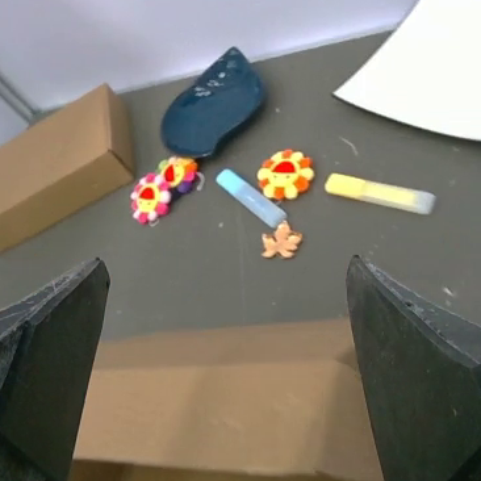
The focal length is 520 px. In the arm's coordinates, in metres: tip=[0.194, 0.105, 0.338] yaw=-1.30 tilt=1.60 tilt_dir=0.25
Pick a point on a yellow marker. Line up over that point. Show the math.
Yellow marker: pixel (342, 185)
Where the gripper would land: (337, 398)
Gap right in the picture ≈ -0.013 m
Gap up in the picture ≈ 0.299 m
Picture right, in the arm's axes = (cos(yaw), sin(yaw)) = (cos(-1.30), sin(-1.30)) = (0.267, -0.964)
Picture up, in the arm's axes = (-sin(yaw), cos(yaw)) = (0.964, 0.267)
Move = gap right * picture right + gap up * picture up = -0.013 * (0.267, -0.964) + 0.299 * (0.964, 0.267) = (0.285, 0.092) m
New position = tip + move = (0.194, 0.105) + (0.285, 0.092) = (0.479, 0.197) m
Distance to move = sqrt(0.285^2 + 0.092^2) = 0.299 m
Lined up to begin with (within 0.02 m)? 0.299 >= 0.02, so no
